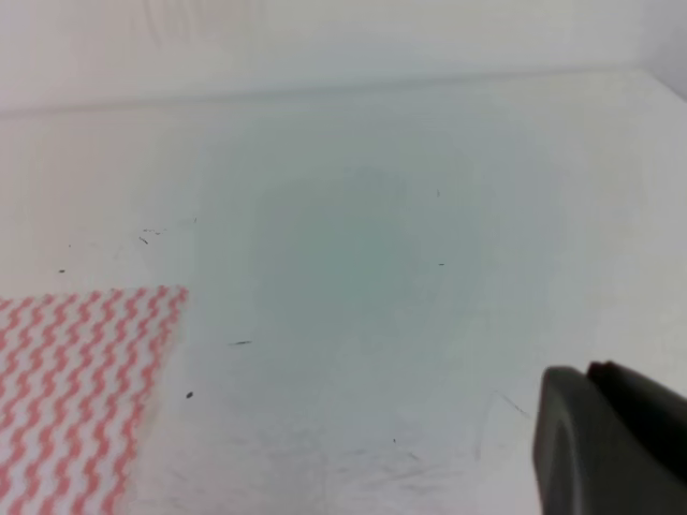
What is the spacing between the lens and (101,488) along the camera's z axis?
286 millimetres

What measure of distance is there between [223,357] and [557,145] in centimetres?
34.7

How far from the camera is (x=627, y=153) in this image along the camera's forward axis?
52.2 centimetres

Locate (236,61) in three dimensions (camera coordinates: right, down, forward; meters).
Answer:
(-0.095, -0.215, 0.655)

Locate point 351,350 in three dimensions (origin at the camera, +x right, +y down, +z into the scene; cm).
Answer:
(1.1, 4.0, 35.0)

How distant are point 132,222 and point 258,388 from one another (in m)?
0.212

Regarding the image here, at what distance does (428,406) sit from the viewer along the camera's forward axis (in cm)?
31.2

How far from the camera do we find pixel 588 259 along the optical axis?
40.5cm

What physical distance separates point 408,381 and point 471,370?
0.033 m

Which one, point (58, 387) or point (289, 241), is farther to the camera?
point (289, 241)

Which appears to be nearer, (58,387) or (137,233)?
(58,387)

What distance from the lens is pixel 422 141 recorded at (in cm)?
57.1

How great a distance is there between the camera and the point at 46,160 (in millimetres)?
590

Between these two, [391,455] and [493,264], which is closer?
[391,455]

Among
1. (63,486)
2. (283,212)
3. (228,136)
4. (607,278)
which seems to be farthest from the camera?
(228,136)

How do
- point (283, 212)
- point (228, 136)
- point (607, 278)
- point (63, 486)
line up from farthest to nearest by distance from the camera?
1. point (228, 136)
2. point (283, 212)
3. point (607, 278)
4. point (63, 486)

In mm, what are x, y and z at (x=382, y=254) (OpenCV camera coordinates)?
(33, -14, 426)

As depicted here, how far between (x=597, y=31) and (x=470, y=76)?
0.129 m

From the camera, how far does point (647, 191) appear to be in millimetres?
471

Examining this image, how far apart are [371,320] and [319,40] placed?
14.95 inches

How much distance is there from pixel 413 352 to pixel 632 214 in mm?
207

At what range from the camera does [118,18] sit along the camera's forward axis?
0.625 metres

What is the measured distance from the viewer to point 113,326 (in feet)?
1.248
